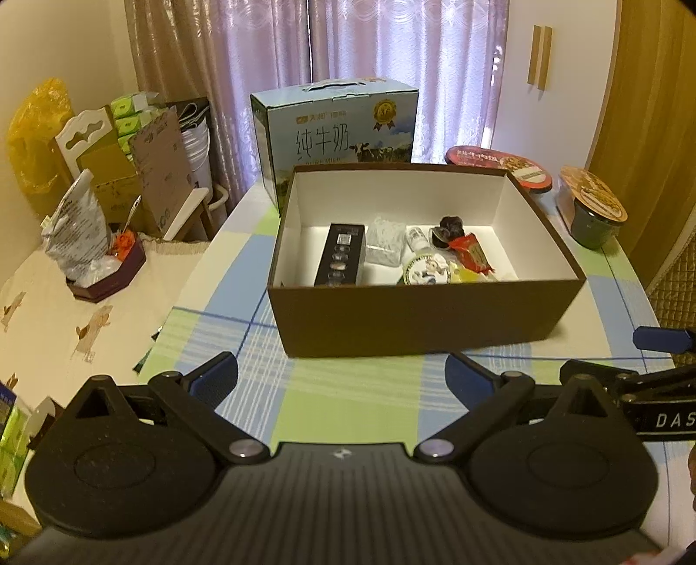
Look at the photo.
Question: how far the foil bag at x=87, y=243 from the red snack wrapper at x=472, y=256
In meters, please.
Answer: 1.068 meters

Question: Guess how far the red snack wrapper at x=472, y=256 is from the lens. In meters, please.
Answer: 0.427 meters

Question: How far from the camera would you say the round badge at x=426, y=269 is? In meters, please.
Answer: 0.404 meters

